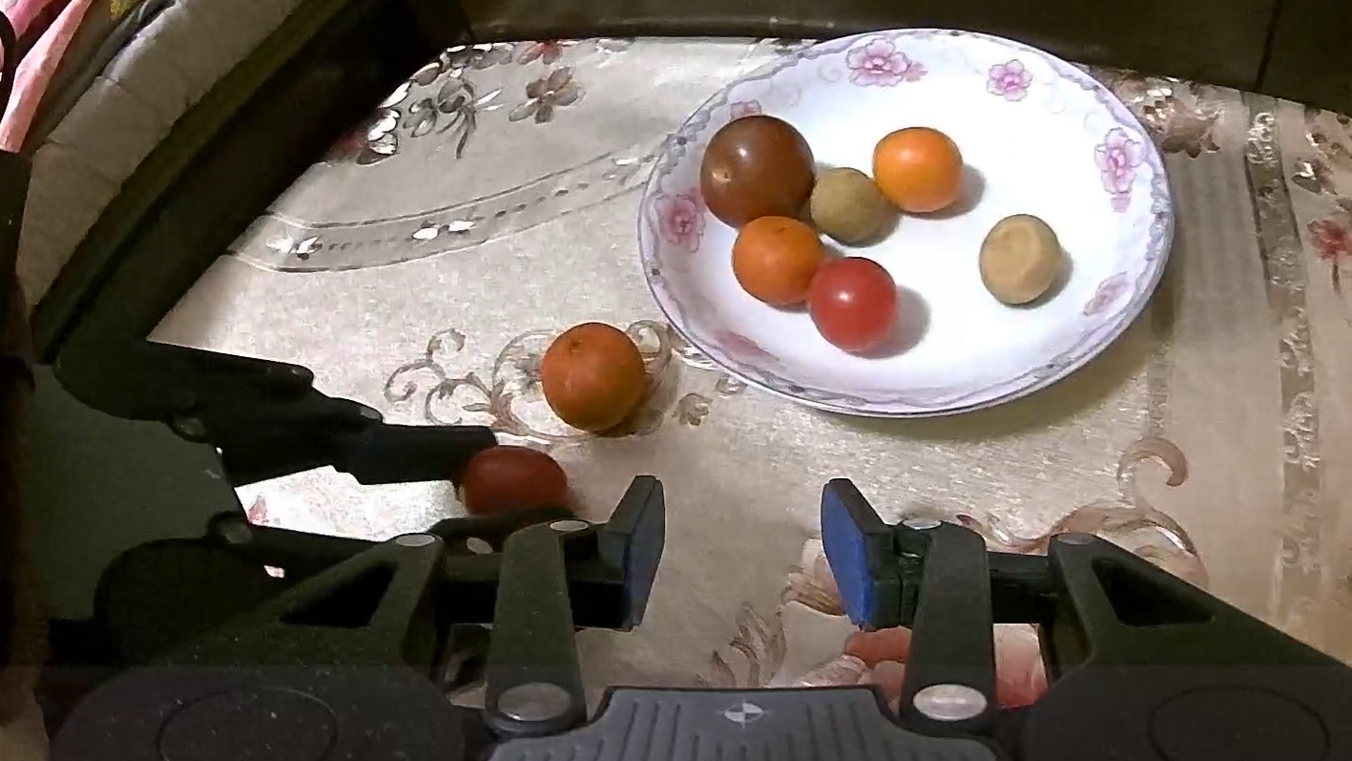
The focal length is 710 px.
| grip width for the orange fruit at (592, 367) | 35 mm. |
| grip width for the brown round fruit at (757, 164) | 40 mm. |
